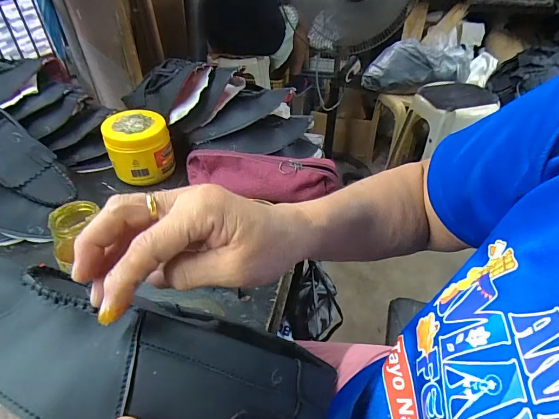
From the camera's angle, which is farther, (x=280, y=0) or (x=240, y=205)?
(x=280, y=0)

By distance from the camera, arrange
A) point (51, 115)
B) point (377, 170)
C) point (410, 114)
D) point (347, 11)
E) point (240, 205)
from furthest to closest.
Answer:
point (377, 170) → point (410, 114) → point (347, 11) → point (51, 115) → point (240, 205)

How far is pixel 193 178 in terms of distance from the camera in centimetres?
56.5

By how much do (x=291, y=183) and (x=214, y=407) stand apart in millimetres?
346

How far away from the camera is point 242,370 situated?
209 mm

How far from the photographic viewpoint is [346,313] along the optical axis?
1.16 meters

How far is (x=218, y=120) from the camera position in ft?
1.88

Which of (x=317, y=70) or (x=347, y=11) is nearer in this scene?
(x=347, y=11)

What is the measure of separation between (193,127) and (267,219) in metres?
0.41

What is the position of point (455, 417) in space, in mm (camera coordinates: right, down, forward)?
(95, 113, 192)

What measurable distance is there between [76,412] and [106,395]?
0.01 m

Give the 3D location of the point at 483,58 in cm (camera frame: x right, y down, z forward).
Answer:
(87.6, -65.2, 152.5)

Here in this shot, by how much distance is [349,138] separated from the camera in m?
1.85

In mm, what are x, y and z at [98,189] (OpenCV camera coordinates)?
(-290, -33, 568)

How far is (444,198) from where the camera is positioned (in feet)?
1.00

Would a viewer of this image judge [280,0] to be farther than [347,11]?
Yes

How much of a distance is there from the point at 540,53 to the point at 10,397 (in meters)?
1.74

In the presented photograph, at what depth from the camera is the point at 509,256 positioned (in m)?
0.21

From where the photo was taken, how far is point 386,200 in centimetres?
32.1

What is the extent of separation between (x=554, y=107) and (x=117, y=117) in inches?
21.61

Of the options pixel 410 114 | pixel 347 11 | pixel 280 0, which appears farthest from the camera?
pixel 280 0

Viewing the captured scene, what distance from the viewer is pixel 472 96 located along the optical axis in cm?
126.6

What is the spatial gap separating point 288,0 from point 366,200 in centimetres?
179.4
